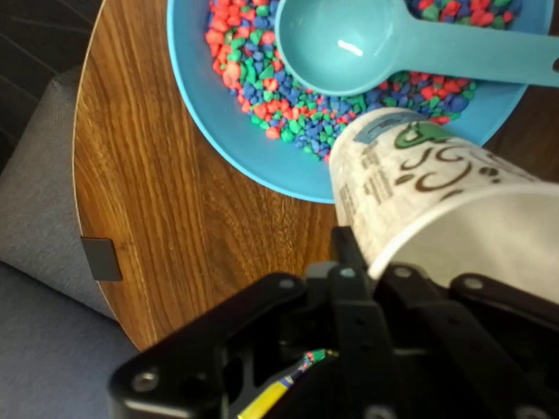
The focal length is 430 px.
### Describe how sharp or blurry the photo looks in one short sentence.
The photo is slightly soft, but the main objects are clear enough to make out.

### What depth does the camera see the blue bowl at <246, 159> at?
About 248 millimeters

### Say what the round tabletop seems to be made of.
Wood or wood-look laminate

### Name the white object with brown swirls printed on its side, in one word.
Cup

